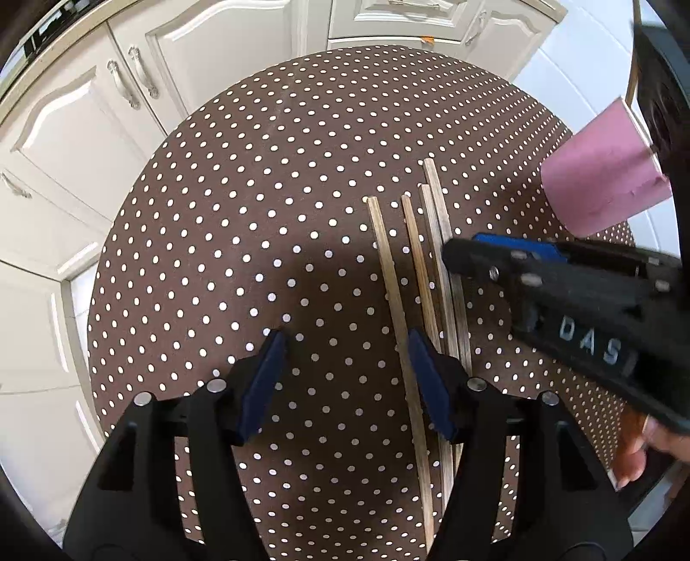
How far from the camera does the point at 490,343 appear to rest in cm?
13.4

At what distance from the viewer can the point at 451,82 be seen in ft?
0.61

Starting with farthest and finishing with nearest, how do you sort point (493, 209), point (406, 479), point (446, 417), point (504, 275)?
1. point (493, 209)
2. point (406, 479)
3. point (504, 275)
4. point (446, 417)

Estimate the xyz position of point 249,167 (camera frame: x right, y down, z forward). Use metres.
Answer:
(-0.056, -0.058, 0.141)

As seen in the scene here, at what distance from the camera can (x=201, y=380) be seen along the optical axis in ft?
0.37

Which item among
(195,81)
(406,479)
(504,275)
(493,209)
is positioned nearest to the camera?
(504,275)

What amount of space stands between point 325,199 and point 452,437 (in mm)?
125

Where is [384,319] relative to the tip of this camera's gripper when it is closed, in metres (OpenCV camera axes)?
(0.019, -0.008, 0.000)

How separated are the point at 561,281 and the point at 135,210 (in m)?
0.21

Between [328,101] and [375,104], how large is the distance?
0.110ft

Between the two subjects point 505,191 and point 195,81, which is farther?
point 195,81

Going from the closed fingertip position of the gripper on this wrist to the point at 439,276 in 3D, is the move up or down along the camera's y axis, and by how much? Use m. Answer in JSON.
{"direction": "up", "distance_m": 0.029}

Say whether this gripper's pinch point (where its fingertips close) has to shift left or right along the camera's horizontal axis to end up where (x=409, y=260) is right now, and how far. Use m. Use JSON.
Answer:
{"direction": "right", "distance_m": 0.034}

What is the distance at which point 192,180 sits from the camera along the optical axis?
13.6cm

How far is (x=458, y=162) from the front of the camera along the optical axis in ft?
0.53

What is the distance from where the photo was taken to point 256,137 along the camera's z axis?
147mm

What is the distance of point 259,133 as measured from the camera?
0.485ft

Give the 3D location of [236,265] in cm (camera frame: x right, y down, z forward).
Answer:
(-5.6, 0.0, 12.8)

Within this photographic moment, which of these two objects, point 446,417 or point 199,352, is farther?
point 199,352

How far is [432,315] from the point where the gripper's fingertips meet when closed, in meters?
0.05

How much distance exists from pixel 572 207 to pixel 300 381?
0.732 ft

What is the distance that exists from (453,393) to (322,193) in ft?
0.38

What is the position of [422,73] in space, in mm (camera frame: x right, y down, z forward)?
(67, -168, 182)

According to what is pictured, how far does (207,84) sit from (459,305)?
0.59 m

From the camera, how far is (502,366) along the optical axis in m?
0.13

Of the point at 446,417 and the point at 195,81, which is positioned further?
the point at 195,81

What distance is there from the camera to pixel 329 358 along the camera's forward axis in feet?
0.41
